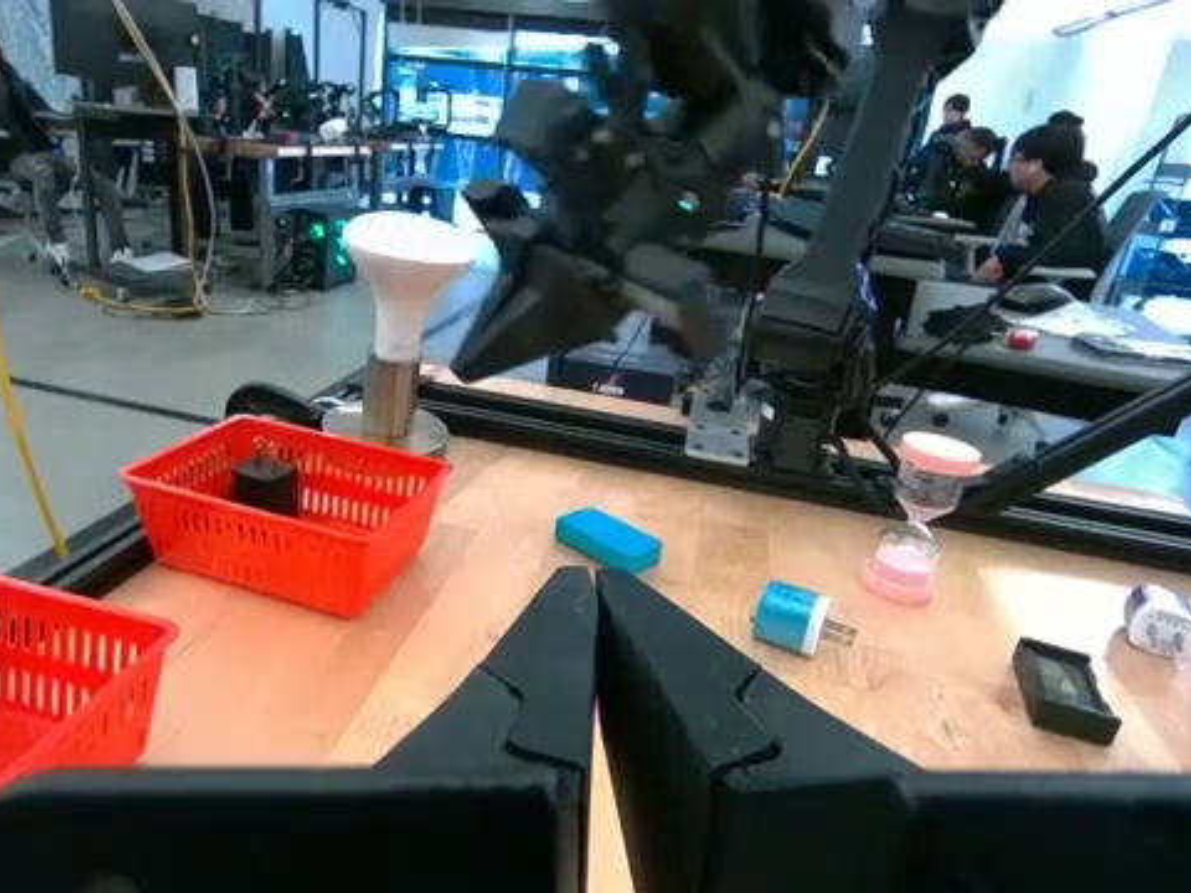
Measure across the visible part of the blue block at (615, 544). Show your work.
True size ~ 6.7 cm
Edge pixels: (561, 517), (657, 565)
Apparent size = sqrt((657 - 561)**2 + (565 - 517)**2) = 107 px
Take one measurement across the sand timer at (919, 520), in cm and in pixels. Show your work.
True size ~ 10.2 cm
Edge pixels: (894, 598), (947, 438)
Apparent size = sqrt((947 - 894)**2 + (598 - 438)**2) = 169 px
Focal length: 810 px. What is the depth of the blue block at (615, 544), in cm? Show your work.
Depth = focal length * true size / apparent size = 810 * 6.7 / 107 = 50.7 cm
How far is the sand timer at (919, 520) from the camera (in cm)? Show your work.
Depth = focal length * true size / apparent size = 810 * 10.2 / 169 = 48.9 cm
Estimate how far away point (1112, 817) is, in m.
0.035
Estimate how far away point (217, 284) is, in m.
4.440
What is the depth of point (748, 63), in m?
0.369
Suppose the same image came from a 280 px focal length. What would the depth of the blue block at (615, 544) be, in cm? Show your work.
Depth = focal length * true size / apparent size = 280 * 6.7 / 107 = 17.5 cm
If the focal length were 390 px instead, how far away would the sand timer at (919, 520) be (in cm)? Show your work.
Depth = focal length * true size / apparent size = 390 * 10.2 / 169 = 23.5 cm
